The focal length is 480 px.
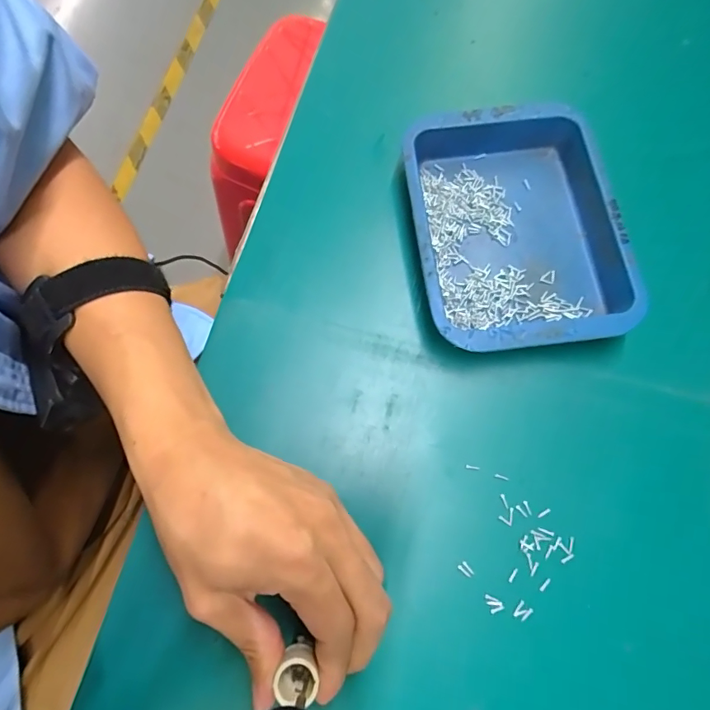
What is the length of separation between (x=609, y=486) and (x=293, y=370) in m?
0.19

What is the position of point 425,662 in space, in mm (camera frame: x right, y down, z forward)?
(35, 150, 235)

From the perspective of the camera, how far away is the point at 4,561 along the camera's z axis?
292mm

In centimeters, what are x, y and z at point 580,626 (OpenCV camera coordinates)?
(11.4, 13.7, 24.2)

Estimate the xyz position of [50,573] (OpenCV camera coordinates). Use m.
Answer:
(-0.202, 0.145, 0.319)

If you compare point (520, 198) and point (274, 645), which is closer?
point (274, 645)

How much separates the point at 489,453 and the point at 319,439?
0.09 m

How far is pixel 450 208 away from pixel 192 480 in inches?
8.60

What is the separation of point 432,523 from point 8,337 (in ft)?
0.82

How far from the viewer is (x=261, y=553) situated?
19.1cm

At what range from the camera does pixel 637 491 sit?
0.856 feet

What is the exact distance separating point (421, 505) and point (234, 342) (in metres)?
0.14

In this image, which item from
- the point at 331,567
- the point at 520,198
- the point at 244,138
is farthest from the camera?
the point at 244,138

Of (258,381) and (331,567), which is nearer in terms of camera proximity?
(331,567)

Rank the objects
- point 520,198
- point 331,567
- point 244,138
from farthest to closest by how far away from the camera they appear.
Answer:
1. point 244,138
2. point 520,198
3. point 331,567

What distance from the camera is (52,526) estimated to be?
0.31 m

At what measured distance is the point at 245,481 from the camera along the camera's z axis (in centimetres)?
21.0

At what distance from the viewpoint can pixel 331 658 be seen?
0.20 m

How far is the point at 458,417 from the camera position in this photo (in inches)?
10.64

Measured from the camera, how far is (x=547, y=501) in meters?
0.26

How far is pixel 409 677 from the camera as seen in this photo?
0.763 ft

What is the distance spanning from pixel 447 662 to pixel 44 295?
27.1 centimetres
